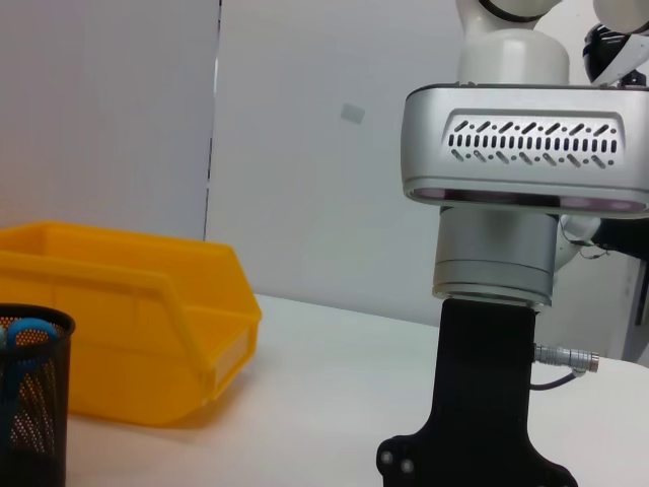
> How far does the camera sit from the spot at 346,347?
Estimated at 688 millimetres.
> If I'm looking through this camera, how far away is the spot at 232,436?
Looks like 463 millimetres.
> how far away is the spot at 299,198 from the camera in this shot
853 millimetres.
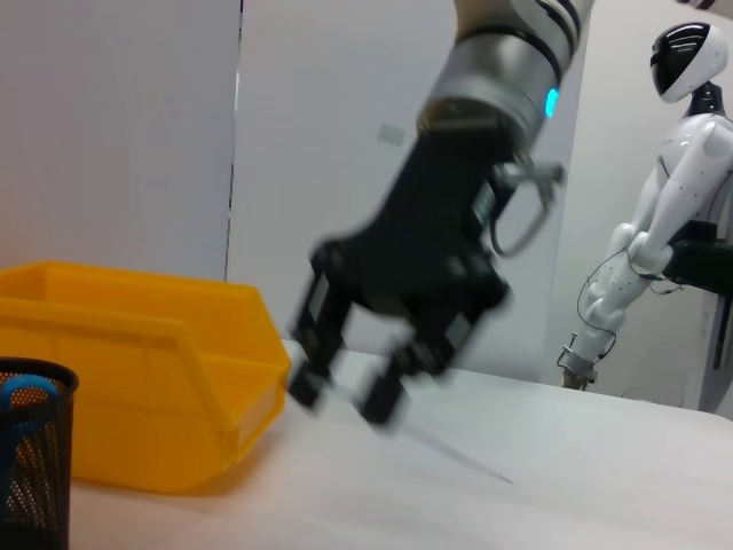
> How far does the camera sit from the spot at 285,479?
Estimated at 499 millimetres.
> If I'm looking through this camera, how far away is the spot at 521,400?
Looks like 728 millimetres.
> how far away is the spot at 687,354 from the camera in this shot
2452 millimetres.
